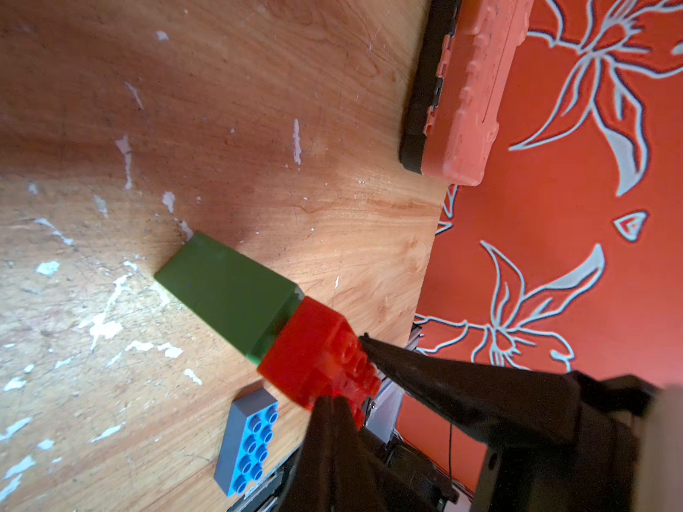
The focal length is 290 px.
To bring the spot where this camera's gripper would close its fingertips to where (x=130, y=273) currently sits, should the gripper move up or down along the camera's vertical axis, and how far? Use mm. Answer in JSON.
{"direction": "up", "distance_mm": 40}

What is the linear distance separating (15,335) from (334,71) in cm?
21.4

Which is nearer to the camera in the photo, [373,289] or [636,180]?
[373,289]

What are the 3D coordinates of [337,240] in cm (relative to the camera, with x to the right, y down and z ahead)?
(-0.4, -1.4, 26.6)

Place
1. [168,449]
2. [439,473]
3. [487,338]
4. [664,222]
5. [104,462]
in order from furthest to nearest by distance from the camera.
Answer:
1. [487,338]
2. [664,222]
3. [439,473]
4. [168,449]
5. [104,462]

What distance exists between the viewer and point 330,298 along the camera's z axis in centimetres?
28.6

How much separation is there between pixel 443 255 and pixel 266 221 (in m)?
0.476

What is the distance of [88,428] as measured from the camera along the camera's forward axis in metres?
0.137

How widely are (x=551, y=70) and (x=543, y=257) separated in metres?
0.282

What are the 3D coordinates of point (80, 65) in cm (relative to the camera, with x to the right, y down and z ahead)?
(-9.4, -6.4, 9.7)

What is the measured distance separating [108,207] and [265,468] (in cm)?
26.6

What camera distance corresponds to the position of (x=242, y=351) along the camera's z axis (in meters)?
0.106

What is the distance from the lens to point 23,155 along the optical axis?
93 millimetres

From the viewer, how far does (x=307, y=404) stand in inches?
3.97

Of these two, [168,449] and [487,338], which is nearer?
[168,449]

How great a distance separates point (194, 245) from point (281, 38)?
4.69 inches

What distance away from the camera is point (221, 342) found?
0.189 metres

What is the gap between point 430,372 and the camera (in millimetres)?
131

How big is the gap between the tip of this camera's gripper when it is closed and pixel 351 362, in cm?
2.4

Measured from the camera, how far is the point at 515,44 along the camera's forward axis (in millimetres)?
349

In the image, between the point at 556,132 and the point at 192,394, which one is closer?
the point at 192,394

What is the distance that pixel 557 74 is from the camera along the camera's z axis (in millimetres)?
462

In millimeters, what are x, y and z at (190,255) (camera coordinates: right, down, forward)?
(-76, 0, 142)

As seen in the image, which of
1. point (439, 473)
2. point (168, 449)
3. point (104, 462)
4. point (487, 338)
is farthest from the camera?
point (487, 338)

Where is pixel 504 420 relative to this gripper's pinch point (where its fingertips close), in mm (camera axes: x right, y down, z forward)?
(67, 12, 20)

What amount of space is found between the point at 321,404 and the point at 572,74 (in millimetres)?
600

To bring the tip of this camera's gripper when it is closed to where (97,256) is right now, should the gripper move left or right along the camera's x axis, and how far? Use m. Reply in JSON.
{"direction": "left", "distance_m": 0.101}
